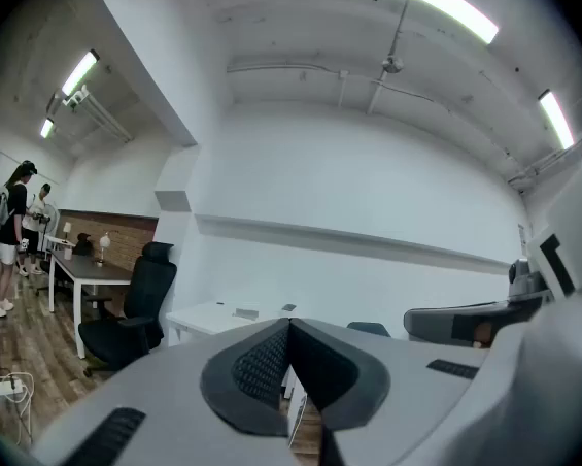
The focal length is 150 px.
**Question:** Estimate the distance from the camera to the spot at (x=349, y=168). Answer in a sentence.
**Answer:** Seen from the camera, the spot at (x=349, y=168) lies at a depth of 4 feet.

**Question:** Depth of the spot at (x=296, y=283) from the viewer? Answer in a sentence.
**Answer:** Along the camera's viewing axis, the spot at (x=296, y=283) is 4 feet out.

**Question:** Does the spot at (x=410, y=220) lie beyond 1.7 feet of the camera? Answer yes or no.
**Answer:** Yes.

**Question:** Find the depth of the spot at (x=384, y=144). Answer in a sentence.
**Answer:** The spot at (x=384, y=144) sits 5 feet from the camera.

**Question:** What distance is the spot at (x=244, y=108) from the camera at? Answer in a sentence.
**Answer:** The distance from the camera to the spot at (x=244, y=108) is 5 feet.

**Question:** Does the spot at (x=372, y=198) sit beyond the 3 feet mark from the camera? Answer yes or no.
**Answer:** Yes.

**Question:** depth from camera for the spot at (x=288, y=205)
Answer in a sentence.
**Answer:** Judging by eye, the spot at (x=288, y=205) is 4 feet from the camera.

